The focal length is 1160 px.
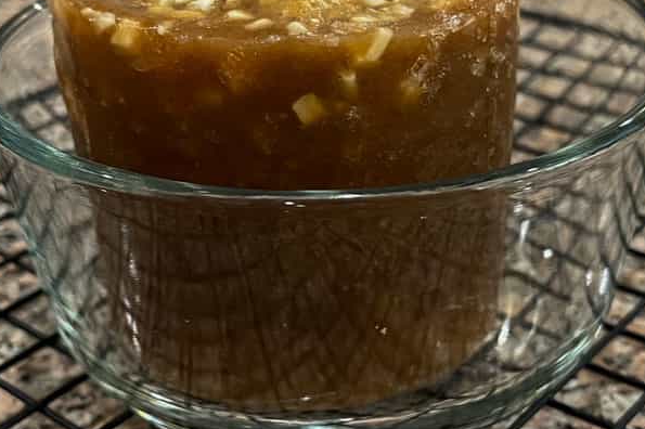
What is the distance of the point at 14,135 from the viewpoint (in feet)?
1.37

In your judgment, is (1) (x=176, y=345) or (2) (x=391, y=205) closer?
(2) (x=391, y=205)

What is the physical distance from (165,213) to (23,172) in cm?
7

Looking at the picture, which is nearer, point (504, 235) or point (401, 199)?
point (401, 199)

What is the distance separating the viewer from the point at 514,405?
45 centimetres

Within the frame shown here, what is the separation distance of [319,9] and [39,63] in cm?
20

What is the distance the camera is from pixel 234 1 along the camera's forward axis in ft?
1.34

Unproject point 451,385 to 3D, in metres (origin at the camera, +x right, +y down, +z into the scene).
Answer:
(0.05, 0.07, 0.46)

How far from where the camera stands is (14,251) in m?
0.58

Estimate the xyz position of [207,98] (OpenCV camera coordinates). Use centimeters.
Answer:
(-4, -4, 39)

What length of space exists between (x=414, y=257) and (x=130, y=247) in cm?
10

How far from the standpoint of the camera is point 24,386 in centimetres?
49

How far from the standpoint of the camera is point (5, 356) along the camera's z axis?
51 centimetres

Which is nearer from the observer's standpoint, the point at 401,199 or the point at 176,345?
the point at 401,199

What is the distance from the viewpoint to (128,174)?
38 centimetres

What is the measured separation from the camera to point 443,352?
1.49 ft

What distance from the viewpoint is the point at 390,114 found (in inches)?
15.9

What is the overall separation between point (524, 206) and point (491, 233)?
0.02 m

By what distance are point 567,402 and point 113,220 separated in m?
0.20

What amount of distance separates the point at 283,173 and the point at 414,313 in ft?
0.24

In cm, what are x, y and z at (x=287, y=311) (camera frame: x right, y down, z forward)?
(-1, 3, 42)
